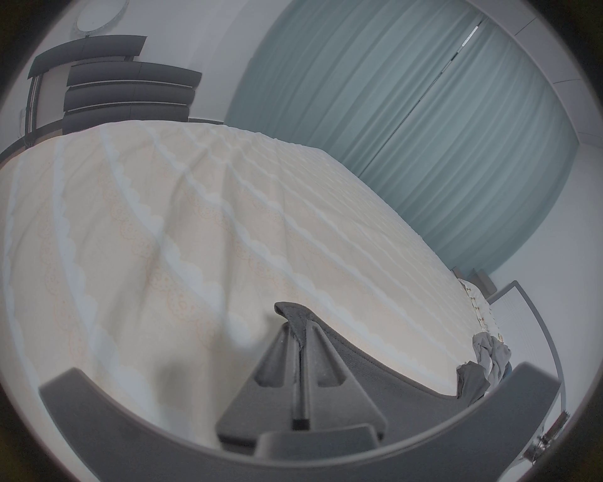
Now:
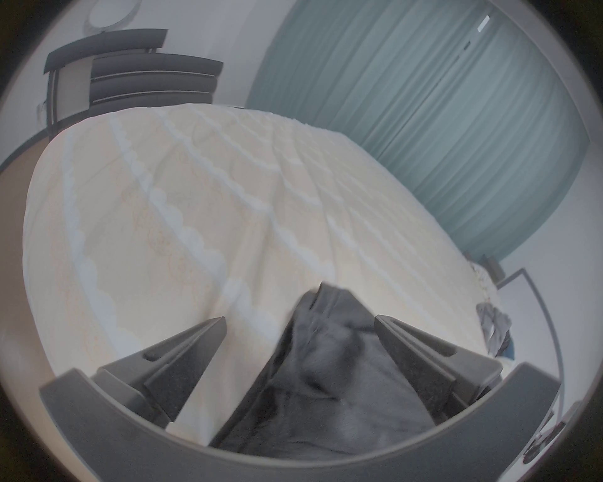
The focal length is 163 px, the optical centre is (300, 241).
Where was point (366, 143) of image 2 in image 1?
[348, 158]
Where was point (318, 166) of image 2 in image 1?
[262, 197]
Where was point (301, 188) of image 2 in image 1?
[197, 258]
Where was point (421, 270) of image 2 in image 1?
[413, 342]
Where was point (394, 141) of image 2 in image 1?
[379, 154]
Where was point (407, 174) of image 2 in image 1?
[393, 189]
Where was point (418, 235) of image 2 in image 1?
[410, 277]
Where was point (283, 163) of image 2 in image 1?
[186, 205]
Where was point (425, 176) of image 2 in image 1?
[412, 191]
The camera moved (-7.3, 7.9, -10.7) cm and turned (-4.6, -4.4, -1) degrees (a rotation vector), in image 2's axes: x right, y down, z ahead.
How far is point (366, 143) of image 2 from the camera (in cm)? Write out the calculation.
In image 1: (348, 158)
Lens distortion: too large to triangulate
Estimated depth ~ 120.1 cm
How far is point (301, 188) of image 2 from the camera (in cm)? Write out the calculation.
In image 1: (197, 258)
Lens distortion: too large to triangulate
Estimated depth ~ 22.8 cm
